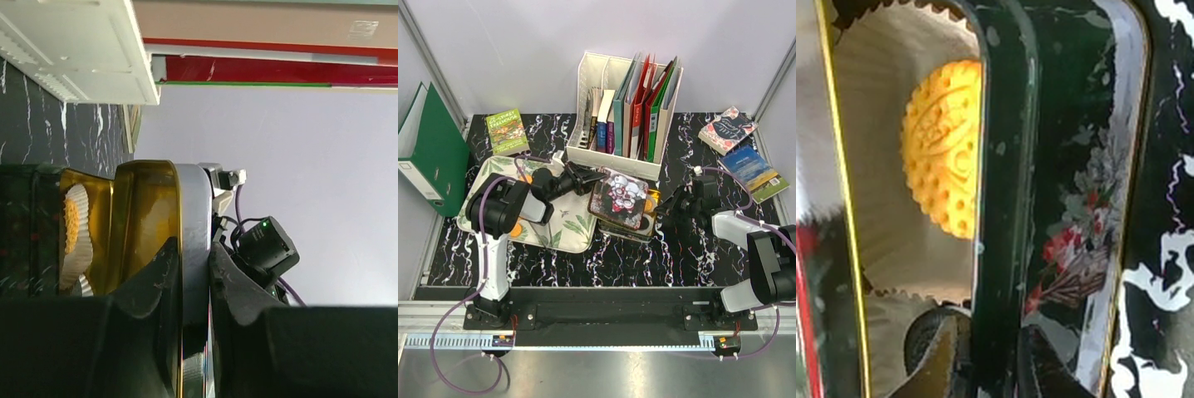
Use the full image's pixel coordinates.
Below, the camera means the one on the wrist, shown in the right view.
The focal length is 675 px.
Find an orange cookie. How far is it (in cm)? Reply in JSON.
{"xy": [942, 148], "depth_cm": 17.6}
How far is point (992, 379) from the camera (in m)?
0.136
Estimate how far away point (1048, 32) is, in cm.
12.5
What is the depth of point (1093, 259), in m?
0.157
